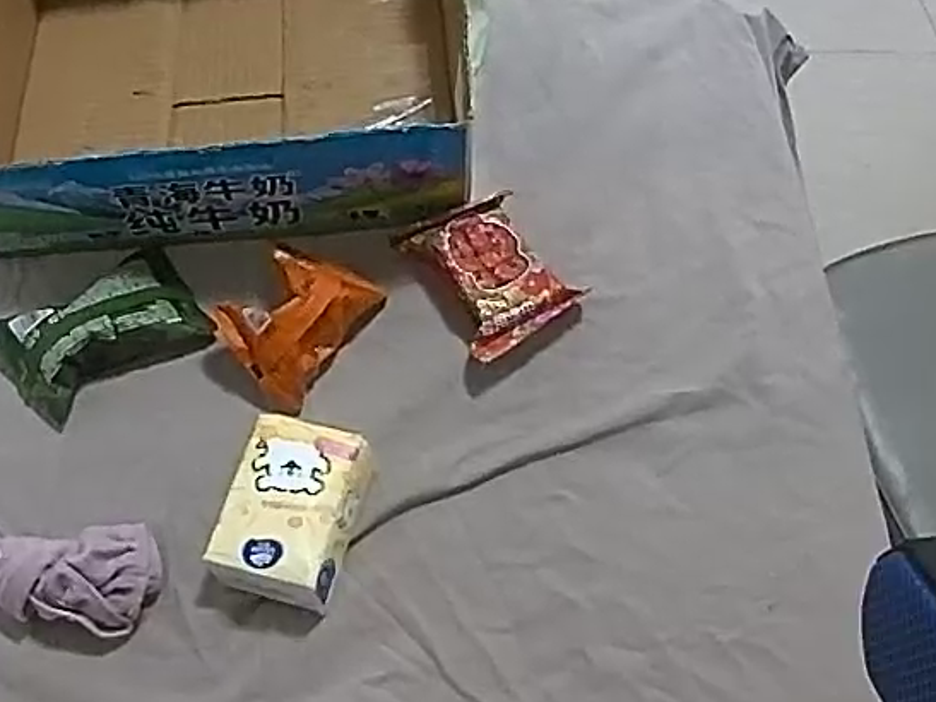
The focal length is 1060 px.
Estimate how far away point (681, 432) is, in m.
0.597
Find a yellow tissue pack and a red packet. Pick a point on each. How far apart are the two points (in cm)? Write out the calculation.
Yellow tissue pack: at (291, 485), depth ~ 54.3 cm
Red packet: at (488, 274), depth ~ 63.1 cm
Difference in the image plane ~ 15.3 cm
Depth difference = 63.1 - 54.3 = 8.8 cm
Straight-line distance = sqrt(difference in the image plane**2 + depth difference**2) = sqrt(15.3**2 + 8.8**2) = 17.7 cm
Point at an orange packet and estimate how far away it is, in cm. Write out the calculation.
Location: (300, 343)
Opposite edges: (246, 370), (331, 263)
Size in the image = sqrt((331 - 246)**2 + (370 - 263)**2) = 137 px
Physical size ~ 8.1 cm
Distance from the camera = focal length * physical size / size in the image = 1060 * 8.1 / 137 = 62.7 cm
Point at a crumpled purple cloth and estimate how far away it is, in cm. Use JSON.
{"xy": [74, 574], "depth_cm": 52.1}
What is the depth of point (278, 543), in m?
0.525
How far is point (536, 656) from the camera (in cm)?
52.9
